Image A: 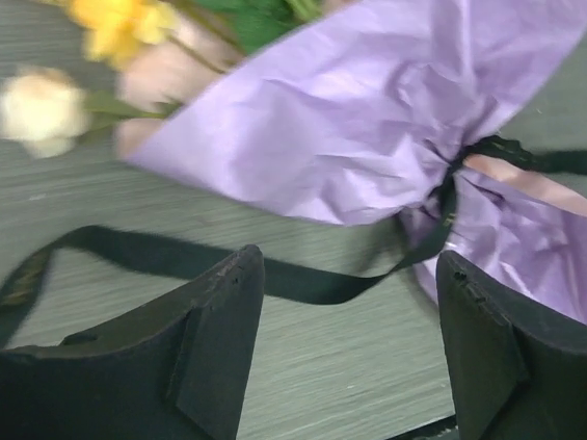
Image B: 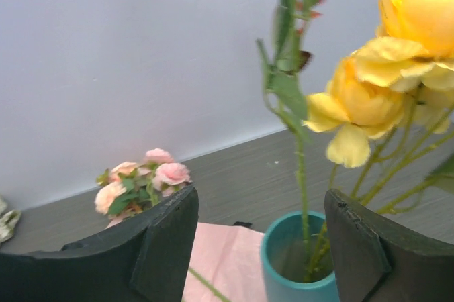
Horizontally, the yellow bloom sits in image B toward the right.
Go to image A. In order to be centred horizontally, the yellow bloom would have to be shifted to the right.
